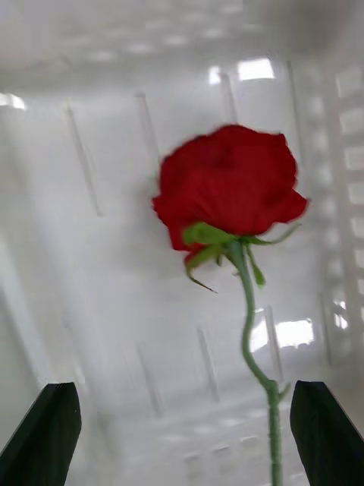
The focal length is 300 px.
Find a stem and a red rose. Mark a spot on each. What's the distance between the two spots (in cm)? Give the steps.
Stem: at (236, 252), depth ~ 17.0 cm
Red rose: at (235, 179), depth ~ 15.1 cm
Gap in the image plane ~ 3.8 cm
Depth gap = 17.0 - 15.1 = 1.9 cm
Total distance = sqrt(gap in the image plane**2 + depth gap**2) = sqrt(3.8**2 + 1.9**2) = 4.2 cm
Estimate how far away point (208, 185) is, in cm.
14.8
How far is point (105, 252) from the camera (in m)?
0.22
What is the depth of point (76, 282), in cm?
22.0
